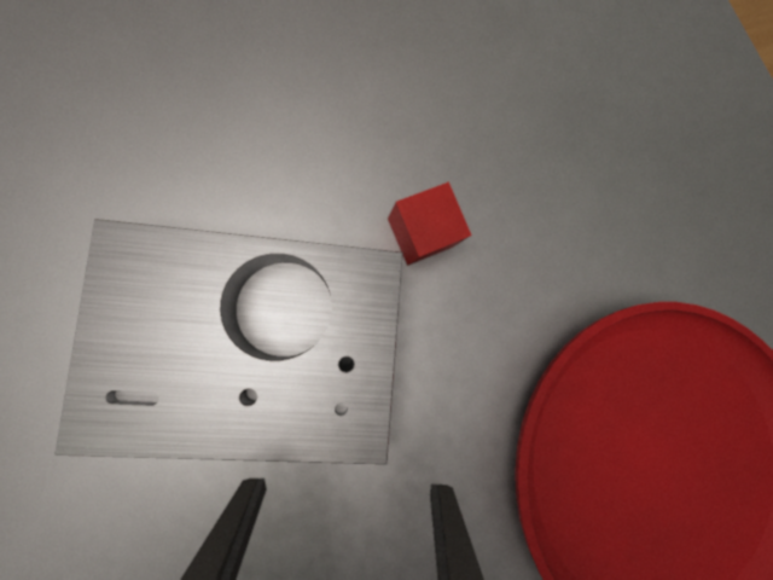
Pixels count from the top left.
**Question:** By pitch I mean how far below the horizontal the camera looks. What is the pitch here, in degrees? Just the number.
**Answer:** 80

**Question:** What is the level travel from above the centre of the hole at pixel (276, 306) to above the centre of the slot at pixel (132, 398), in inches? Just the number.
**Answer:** 2

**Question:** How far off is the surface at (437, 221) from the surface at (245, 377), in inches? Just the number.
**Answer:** 4

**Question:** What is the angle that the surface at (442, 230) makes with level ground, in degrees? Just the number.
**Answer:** 0

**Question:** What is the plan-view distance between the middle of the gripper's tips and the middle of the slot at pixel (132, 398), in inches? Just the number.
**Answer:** 3

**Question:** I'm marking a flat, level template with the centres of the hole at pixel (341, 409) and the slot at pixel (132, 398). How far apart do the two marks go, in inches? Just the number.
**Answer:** 3

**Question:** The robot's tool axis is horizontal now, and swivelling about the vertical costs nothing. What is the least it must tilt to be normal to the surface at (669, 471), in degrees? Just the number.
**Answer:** 90

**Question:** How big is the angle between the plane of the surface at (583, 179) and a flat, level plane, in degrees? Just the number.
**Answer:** 0

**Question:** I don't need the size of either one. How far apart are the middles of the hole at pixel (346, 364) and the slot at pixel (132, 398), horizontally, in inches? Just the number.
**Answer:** 3

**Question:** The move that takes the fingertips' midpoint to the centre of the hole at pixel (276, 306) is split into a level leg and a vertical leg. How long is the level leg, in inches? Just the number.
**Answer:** 2

